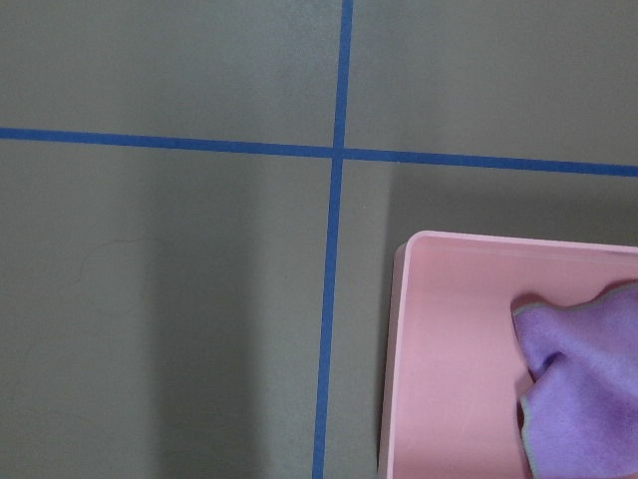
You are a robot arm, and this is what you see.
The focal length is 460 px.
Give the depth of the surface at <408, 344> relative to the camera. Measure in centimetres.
42.1 cm

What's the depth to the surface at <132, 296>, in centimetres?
42.5 cm

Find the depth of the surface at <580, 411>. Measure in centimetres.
40.2 cm

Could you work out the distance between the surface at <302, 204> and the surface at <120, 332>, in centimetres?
20.5 cm

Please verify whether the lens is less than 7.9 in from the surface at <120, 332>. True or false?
false

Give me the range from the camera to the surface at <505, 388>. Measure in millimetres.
421 mm

